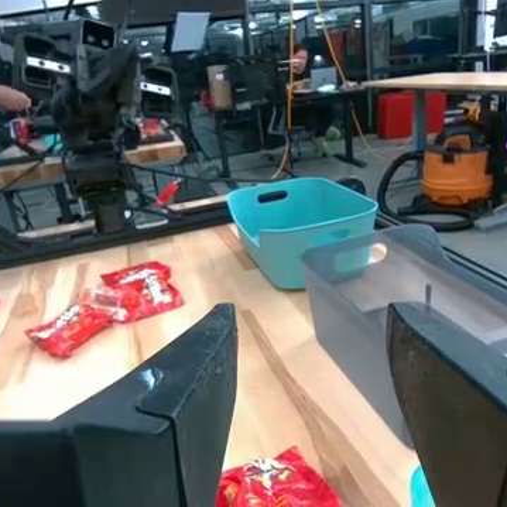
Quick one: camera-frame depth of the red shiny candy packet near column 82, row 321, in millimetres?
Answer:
473mm or so.
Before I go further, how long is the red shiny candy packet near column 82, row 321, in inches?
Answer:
2.8in or so.
